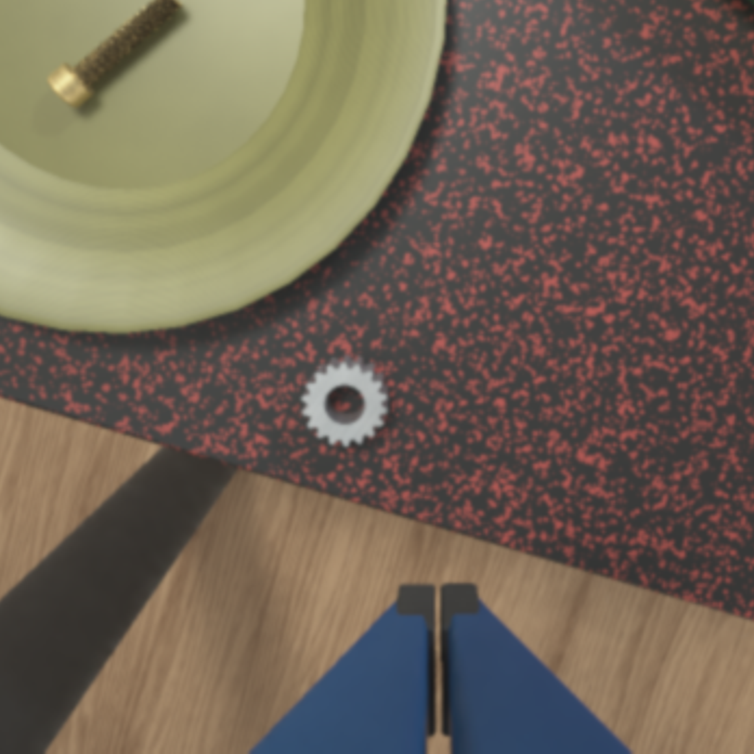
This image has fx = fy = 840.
> Lateral offset, tool tip to the bolt? No need to be exact. Don't use digits.
left ten centimetres
> Can you tell me the distance from the gripper's fingers to the plate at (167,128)? No need to be exact. Don't use digits.
twenty-one centimetres
> Identify whether the gear is left or right of the gripper in the image.
left
> Please tell me the depth of the bolt as seen from the camera. No need to be exact. Don't use digits.
twenty-seven centimetres
> Vertical offset of the bolt w.r.t. gripper axis, end-effector frame. No need to be exact. Don't use digits.
up thirteen centimetres
